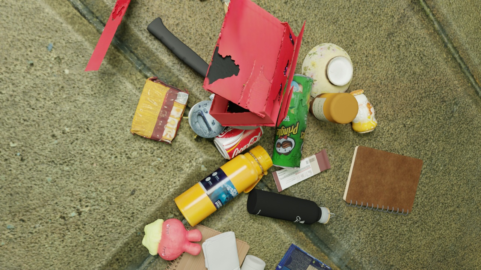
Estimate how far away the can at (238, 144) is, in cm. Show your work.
Edges: (221, 154), (261, 127)
Physical span parallel to the image plane ≈ 11.2 cm
Apparent span = √((261 − 221)² + (154 − 127)²) = 48 px
Focal length ≈ 340 px
Distance from the camera = focal length × physical span / apparent span = 340 × 11.2 / 48 = 79.3 cm
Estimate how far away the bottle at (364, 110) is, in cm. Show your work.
Edges: (359, 89), (364, 133)
Physical span parallel to the image plane ≈ 11.3 cm
Apparent span = √((364 − 359)² + (133 − 89)²) = 44 px
Distance from the camera = focal length × physical span / apparent span = 340 × 11.3 / 44 = 87.3 cm
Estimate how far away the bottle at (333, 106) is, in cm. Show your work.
Edges: (309, 108), (358, 108)
Physical span parallel to the image plane ≈ 11.3 cm
Apparent span = 358 − 309 = 49 px
Distance from the camera = focal length × physical span / apparent span = 340 × 11.3 / 49 = 78.4 cm
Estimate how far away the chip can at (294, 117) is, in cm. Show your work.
Edges: (300, 74), (283, 168)
Physical span parallel to the image plane ≈ 22.8 cm
Apparent span = √((300 − 283)² + (168 − 74)²) = 96 px
Distance from the camera = focal length × physical span / apparent span = 340 × 22.8 / 96 = 80.8 cm
